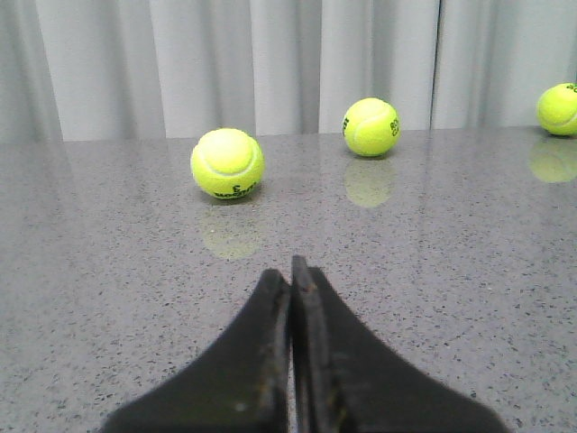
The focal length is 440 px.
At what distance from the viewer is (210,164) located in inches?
16.04

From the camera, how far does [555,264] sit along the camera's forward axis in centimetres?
29.3

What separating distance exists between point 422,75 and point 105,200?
1.494 ft

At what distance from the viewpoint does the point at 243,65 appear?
0.648m

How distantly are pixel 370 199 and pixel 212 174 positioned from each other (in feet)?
0.489

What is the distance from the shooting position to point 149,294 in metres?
0.286

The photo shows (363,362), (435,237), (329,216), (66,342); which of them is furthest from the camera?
(329,216)

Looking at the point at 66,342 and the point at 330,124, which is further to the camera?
the point at 330,124

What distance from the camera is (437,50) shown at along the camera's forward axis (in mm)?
628

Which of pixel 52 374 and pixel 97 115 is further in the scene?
pixel 97 115

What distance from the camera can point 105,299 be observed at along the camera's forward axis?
285 mm

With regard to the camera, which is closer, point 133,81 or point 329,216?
point 329,216

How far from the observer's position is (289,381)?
0.637 ft

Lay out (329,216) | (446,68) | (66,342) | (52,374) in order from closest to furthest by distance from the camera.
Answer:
(52,374), (66,342), (329,216), (446,68)

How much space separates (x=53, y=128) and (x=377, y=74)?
0.504m

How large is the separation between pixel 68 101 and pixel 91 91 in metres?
0.039

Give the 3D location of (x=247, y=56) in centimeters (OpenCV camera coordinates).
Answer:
(-6.0, -20.2, 64.1)

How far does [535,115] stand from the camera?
1.969 ft

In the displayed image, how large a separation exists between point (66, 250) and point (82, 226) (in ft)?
0.149

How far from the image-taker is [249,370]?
0.070 meters

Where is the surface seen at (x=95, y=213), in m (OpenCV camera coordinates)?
(-0.184, 0.016, 0.421)

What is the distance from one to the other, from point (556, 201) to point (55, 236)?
0.430m

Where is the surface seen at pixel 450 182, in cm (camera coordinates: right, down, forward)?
(16.2, -1.4, 44.6)
